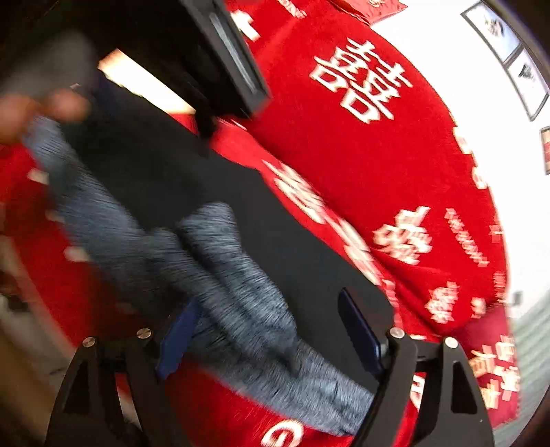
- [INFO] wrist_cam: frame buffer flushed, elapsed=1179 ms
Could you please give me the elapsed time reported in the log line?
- 1179 ms
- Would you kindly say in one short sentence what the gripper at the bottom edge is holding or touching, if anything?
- Its black-tipped fingers are over the dark and grey fabric, but it isn't clear whether they are touching it.
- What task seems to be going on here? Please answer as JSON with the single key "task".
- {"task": "handling or folding a dark piece of clothing"}
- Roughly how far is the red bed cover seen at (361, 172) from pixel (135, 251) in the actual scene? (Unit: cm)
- Looks like 49.3 cm.
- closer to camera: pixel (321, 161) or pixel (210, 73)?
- Pixel (210, 73) is the nearer one.
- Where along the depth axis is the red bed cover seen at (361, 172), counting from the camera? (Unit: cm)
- Looks like 46.7 cm.
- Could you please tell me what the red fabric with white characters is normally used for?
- Covering a bed
